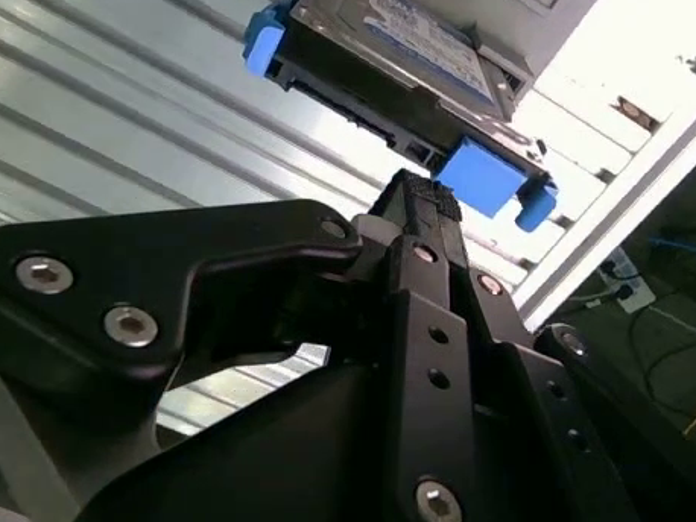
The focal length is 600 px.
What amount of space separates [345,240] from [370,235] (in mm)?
21

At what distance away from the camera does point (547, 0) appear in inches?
11.76

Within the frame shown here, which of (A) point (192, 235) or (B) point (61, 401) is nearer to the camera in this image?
(B) point (61, 401)

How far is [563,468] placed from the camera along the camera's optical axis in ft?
0.261

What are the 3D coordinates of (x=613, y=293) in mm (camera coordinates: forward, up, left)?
(1367, -76, -616)

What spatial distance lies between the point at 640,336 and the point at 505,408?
5.019 feet

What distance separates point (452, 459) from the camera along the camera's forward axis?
0.073 meters

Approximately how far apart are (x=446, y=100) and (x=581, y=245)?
242 mm

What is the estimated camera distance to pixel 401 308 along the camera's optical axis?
0.099 m

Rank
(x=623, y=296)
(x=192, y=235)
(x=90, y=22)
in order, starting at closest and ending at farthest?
(x=192, y=235) < (x=90, y=22) < (x=623, y=296)

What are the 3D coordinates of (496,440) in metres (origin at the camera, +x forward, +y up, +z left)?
(0.090, -0.027, -0.022)

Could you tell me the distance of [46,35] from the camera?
34.8cm

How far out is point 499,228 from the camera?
0.395 meters

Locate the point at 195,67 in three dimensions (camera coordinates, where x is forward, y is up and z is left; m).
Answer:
(0.351, 0.113, 0.089)

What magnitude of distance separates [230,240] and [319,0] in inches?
5.58

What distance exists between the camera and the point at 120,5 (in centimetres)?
33.5

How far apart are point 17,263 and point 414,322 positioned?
0.184ft

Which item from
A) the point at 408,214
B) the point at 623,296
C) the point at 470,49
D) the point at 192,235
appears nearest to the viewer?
the point at 192,235

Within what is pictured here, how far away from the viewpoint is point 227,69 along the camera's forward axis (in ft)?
1.150

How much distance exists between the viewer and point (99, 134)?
14.98 inches

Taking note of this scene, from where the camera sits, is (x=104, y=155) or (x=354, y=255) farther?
(x=104, y=155)

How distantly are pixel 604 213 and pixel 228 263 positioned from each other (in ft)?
1.125
